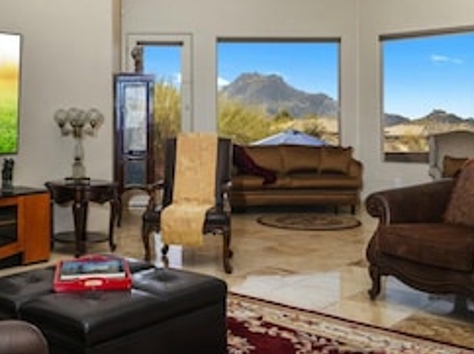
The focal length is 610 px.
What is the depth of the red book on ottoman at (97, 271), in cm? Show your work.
Edge pixels: (53, 275), (131, 272)
Actual size: about 32.8 cm
Size in the image = sqrt((131 - 53)^2 + (275 - 272)^2) = 78 px
Depth = focal length * actual size / size in the image = 610 * 32.8 / 78 = 256.5 cm
